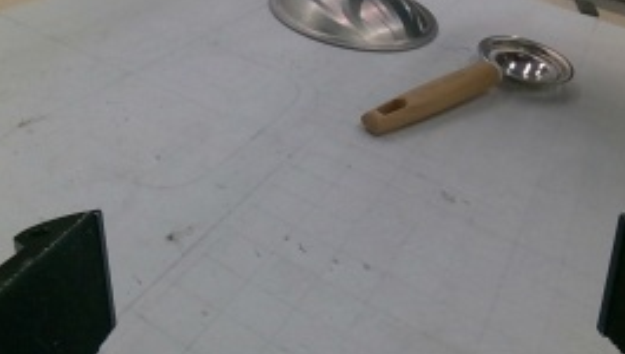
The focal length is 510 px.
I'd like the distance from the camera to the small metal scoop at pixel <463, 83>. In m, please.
0.36 meters
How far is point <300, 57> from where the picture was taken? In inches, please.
16 inches
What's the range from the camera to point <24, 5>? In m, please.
0.39 meters
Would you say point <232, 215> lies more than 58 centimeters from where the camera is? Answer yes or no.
no
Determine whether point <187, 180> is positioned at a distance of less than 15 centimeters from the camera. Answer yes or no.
no
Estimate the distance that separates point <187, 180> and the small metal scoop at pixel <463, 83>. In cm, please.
20 centimeters
